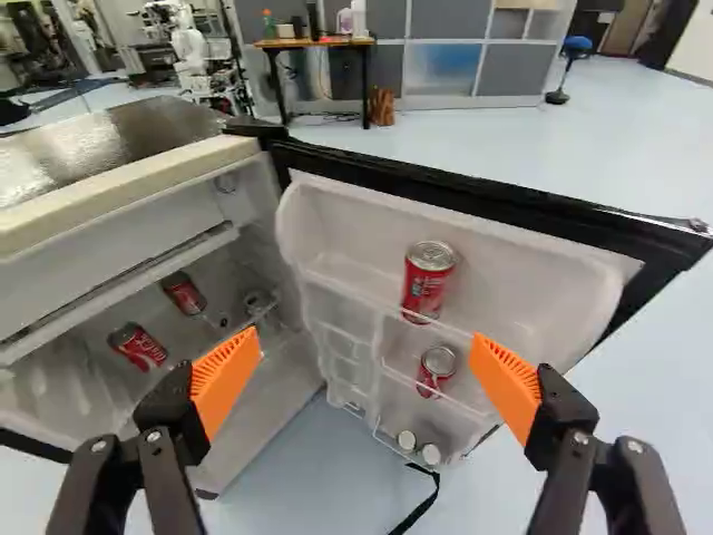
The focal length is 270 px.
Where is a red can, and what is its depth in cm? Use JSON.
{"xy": [428, 280], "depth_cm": 30.3}
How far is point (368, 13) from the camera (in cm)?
256.3
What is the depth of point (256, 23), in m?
2.352
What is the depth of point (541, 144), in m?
2.470
